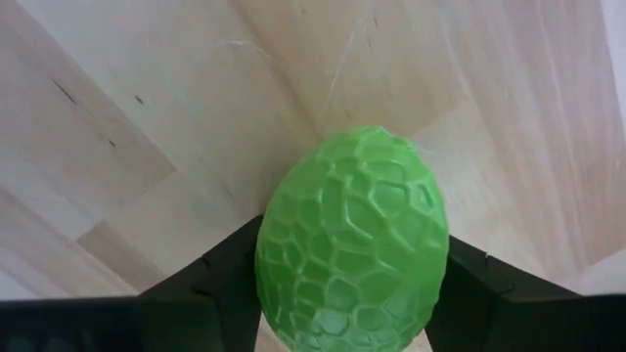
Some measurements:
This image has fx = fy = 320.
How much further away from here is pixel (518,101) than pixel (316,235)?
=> Roughly 3.6 cm.
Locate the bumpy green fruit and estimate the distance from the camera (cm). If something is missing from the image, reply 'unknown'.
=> (352,240), 6.9 cm
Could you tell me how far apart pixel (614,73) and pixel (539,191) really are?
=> Roughly 4.6 cm.
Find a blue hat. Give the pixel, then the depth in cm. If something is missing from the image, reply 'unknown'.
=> unknown
